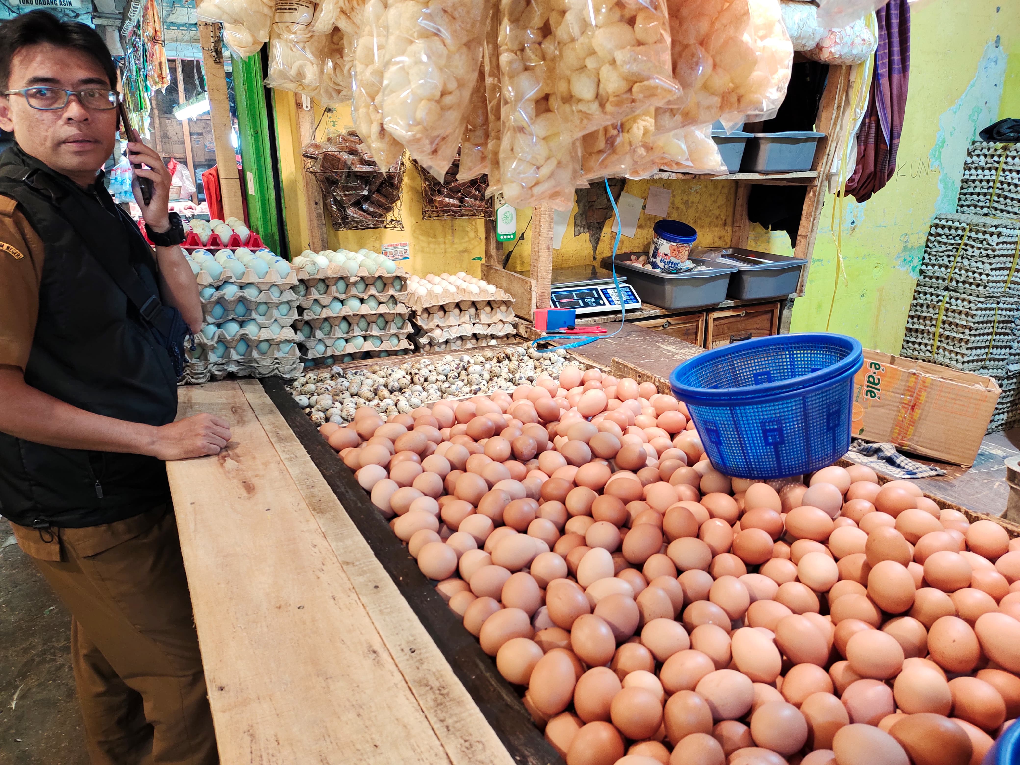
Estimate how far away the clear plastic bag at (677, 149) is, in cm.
119.3
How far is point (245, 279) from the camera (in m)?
2.357
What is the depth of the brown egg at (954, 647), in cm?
106.8
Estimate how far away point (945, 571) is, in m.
1.207
